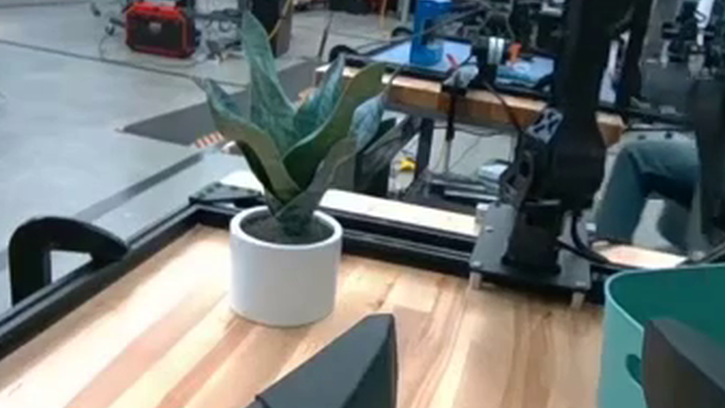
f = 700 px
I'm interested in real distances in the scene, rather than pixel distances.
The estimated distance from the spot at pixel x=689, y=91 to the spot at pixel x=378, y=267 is 35.8 centimetres.
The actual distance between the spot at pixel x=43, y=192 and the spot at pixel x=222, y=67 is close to 232.4 centimetres.
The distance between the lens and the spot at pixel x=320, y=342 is 59.8 centimetres.
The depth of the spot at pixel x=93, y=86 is 461.2 centimetres.
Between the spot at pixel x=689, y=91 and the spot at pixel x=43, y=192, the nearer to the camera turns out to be the spot at pixel x=689, y=91.
